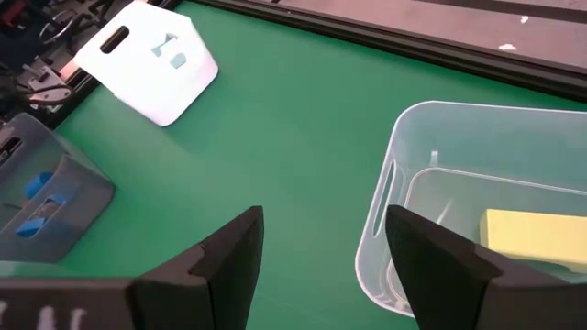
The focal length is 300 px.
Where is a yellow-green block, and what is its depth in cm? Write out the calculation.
Location: (537, 239)
Opposite edges: (532, 259), (536, 213)
Size in pixels = √((536 - 532)² + (259 - 213)²) = 46 px
Physical size ≈ 3.0 cm
Depth = focal length · physical size / size in pixels = 300 · 3.0 / 46 = 19.6 cm
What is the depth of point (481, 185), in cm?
23.9
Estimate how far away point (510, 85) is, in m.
0.267
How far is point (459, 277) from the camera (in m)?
0.065
